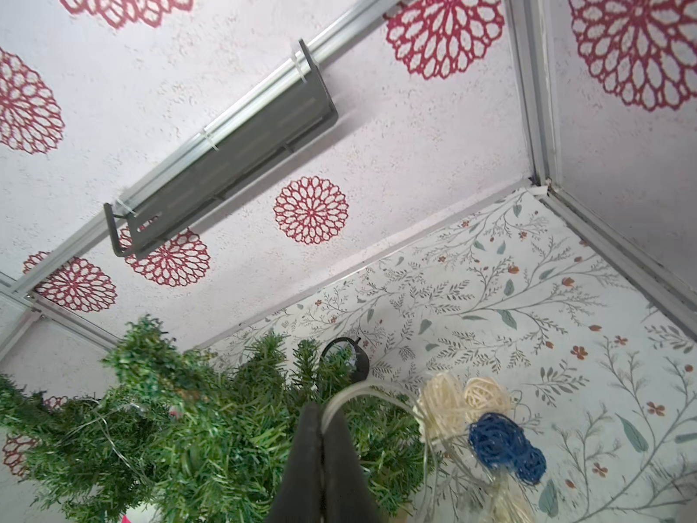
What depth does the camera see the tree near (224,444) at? 22.8 cm
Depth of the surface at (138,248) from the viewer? 52.2 cm
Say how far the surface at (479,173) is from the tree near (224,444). 65.2 cm
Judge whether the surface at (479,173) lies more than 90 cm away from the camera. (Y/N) N
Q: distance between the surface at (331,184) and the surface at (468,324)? 36.8 cm
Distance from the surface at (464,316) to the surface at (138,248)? 60.6 cm
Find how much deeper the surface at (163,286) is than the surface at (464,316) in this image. 22.4 cm
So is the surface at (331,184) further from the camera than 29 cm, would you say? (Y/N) Y
